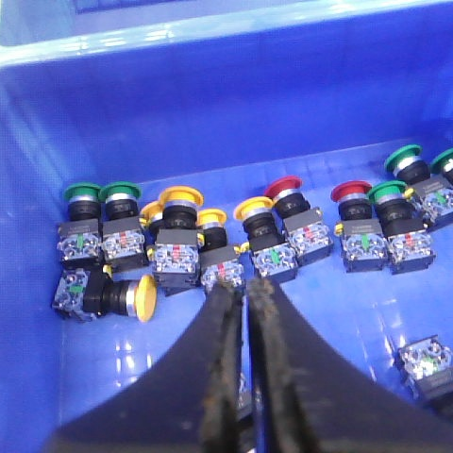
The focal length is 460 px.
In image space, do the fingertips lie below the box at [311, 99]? yes
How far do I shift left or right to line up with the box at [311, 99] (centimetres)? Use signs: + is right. 6.6
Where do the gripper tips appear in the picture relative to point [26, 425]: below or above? above
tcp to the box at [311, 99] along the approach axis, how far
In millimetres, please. 319
